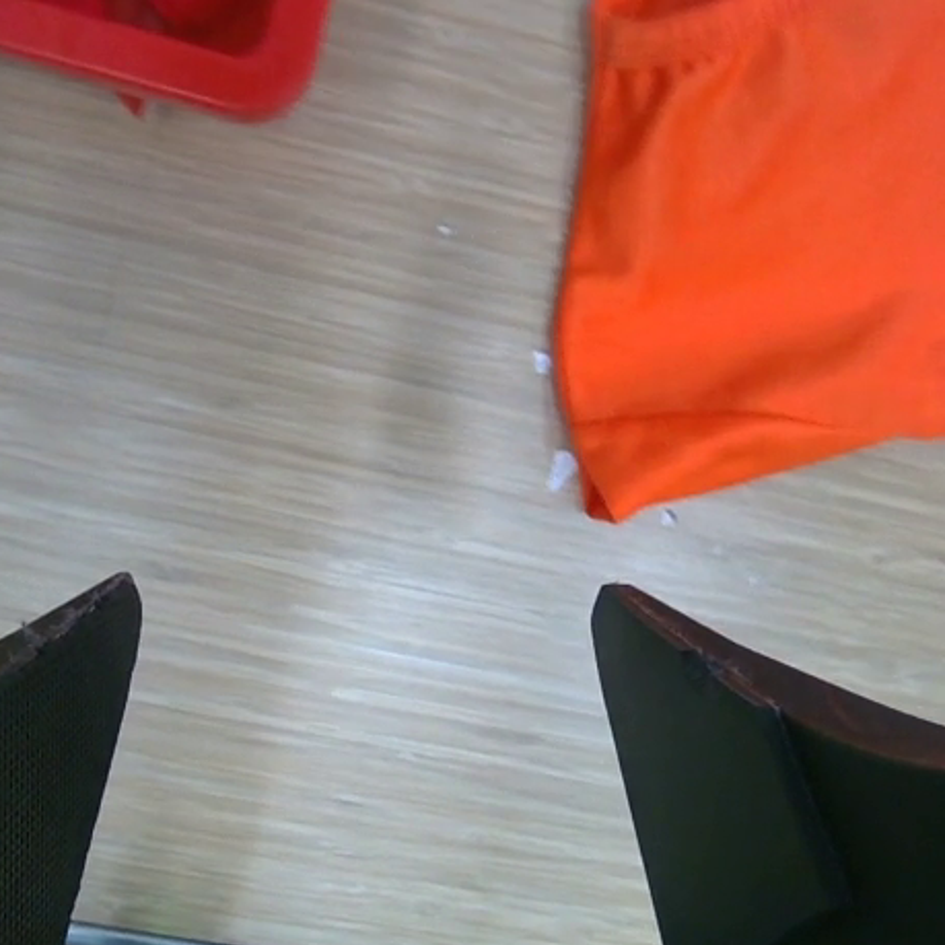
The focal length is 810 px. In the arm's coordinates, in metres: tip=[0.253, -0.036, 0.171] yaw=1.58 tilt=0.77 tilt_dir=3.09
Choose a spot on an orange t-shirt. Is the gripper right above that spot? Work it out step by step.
Orange t-shirt: at (808, 272)
Going straight down, the gripper lands at: (355, 500)
Error right in the image ~ 0.167 m
Error up in the image ~ 0.084 m
Image right, in the arm's axes = (cos(yaw), sin(yaw)) = (cos(1.58), sin(1.58)) = (-0.009, 1.000)
Image up, in the arm's axes = (-sin(yaw), cos(yaw)) = (-1.000, -0.009)
Move = error right * image right + error up * image up = 0.167 * (-0.009, 1.000) + 0.084 * (-1.000, -0.009) = (-0.086, 0.166) m
Target = tip + move = (0.253, -0.036) + (-0.086, 0.166) = (0.167, 0.130) m
Distance to move = sqrt((-0.086)**2 + 0.166**2) = 0.187 m
Lined up (within 0.02 m)? 0.187 >= 0.02, so no
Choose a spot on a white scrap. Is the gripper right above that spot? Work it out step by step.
White scrap: at (565, 464)
Going straight down, the gripper lands at: (355, 500)
Error right in the image ~ 0.080 m
Error up in the image ~ 0.013 m
Image right, in the arm's axes = (cos(yaw), sin(yaw)) = (cos(1.58), sin(1.58)) = (-0.009, 1.000)
Image up, in the arm's axes = (-sin(yaw), cos(yaw)) = (-1.000, -0.009)
Move = error right * image right + error up * image up = 0.080 * (-0.009, 1.000) + 0.013 * (-1.000, -0.009) = (-0.014, 0.080) m
Target = tip + move = (0.253, -0.036) + (-0.014, 0.080) = (0.239, 0.044) m
Distance to move = sqrt((-0.014)**2 + 0.080**2) = 0.081 m
Lined up (within 0.02 m)? 0.081 >= 0.02, so no
